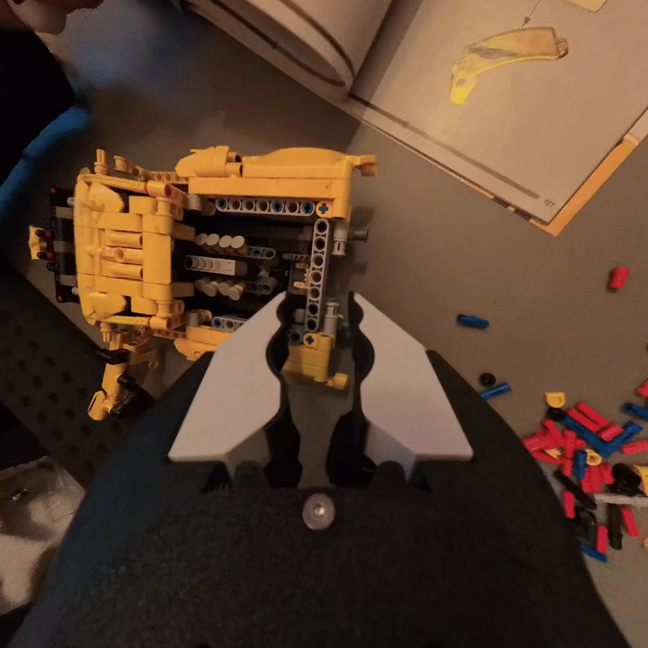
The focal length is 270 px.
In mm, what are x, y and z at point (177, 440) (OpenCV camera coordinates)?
(-36, 28, 66)

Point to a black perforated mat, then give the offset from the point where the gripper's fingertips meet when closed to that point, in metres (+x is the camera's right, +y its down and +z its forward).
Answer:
[52, 368], offset (-0.233, 0.053, 0.082)

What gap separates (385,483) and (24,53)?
314 millimetres

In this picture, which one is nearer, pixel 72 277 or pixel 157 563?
pixel 157 563

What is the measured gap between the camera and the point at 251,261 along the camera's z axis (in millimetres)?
158

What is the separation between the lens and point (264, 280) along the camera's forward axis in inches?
5.96

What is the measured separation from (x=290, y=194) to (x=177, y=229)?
59 millimetres

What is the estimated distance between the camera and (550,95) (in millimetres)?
132

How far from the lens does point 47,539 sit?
0.227 m

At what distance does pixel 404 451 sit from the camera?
6.4 centimetres

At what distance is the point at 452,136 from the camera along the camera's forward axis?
0.146m

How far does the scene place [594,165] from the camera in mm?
132

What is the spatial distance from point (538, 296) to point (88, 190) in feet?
0.778

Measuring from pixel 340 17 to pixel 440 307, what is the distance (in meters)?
0.143

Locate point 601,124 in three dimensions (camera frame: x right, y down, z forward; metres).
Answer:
(0.131, -0.095, 0.129)

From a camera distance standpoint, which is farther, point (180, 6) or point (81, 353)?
point (81, 353)

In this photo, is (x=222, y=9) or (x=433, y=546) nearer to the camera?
(x=433, y=546)

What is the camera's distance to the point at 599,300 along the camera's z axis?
13.9 cm
